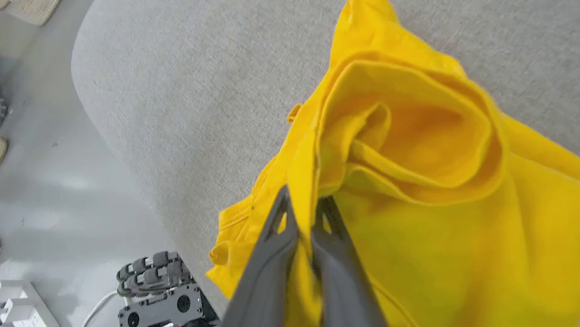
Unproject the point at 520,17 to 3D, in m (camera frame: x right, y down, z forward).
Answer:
(0.119, -0.075, 0.148)

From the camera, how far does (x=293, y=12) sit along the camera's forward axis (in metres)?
0.215

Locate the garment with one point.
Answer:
(469, 210)

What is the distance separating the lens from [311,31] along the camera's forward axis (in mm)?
204

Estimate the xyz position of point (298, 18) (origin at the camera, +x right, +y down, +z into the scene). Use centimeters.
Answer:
(0.6, -10.1, 21.2)

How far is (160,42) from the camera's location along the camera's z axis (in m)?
0.293

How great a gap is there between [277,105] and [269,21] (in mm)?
68

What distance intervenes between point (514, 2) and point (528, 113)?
0.064 meters

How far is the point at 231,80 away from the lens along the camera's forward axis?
232 millimetres

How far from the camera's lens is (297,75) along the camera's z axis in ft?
0.663

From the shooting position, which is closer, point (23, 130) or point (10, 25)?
point (23, 130)

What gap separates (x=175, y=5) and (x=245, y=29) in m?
0.105

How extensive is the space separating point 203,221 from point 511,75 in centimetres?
20.6

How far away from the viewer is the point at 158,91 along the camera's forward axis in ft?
0.920

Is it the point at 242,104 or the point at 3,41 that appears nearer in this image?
the point at 242,104

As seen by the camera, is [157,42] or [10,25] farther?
[10,25]

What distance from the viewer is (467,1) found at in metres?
0.163

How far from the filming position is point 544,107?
13.4cm
